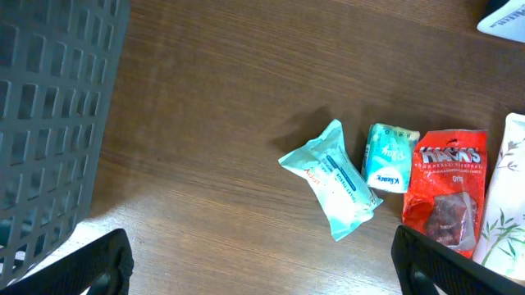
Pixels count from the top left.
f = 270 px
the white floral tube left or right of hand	Right
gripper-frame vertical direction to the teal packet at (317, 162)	Down
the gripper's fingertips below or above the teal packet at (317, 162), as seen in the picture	Below
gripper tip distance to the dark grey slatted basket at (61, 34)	23.9 centimeters
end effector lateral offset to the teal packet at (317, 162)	6.2 centimeters right
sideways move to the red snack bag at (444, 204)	21.0 centimeters right
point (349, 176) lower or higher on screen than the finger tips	Higher
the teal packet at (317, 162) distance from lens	30.2 centimeters
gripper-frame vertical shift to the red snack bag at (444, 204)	12.1 centimeters down
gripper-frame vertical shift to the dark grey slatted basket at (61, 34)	6.1 centimeters up
